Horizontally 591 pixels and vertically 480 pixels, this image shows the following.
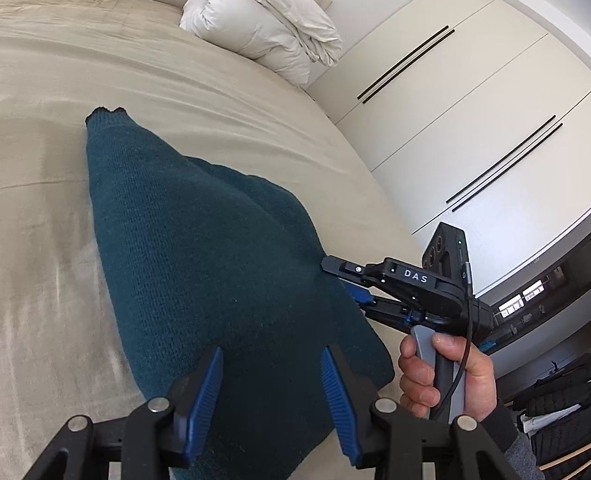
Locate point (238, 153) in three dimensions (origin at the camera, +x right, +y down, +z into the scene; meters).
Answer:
(-0.078, -0.124, 0.384)

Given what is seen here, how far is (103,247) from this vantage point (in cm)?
13.5

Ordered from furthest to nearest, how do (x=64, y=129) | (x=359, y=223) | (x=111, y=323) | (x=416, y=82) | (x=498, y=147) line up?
(x=416, y=82) → (x=498, y=147) → (x=359, y=223) → (x=64, y=129) → (x=111, y=323)

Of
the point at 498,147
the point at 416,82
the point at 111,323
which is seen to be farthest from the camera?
the point at 416,82

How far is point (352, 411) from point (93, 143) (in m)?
0.245

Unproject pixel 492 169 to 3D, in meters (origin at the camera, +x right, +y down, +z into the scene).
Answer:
(1.110, -0.428, 1.287)

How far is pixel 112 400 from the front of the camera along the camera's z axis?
110 millimetres

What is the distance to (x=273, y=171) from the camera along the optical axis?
1.390 feet

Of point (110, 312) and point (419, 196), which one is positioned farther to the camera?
point (419, 196)

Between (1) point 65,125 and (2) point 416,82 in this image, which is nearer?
(1) point 65,125

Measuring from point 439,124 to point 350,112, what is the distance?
0.655m

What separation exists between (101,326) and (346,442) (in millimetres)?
145

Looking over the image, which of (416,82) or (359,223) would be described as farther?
(416,82)

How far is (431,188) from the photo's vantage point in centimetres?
151.9

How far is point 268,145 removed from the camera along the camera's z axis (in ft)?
1.569

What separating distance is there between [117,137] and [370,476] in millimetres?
367

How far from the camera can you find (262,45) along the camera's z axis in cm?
91.2

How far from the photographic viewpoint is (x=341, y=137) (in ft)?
3.552

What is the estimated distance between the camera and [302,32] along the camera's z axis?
3.037 feet

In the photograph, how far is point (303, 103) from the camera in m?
1.016

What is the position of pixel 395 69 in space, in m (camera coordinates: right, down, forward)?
(0.718, -1.209, 1.653)

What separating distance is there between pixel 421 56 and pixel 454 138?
0.681m

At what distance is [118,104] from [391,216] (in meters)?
0.773
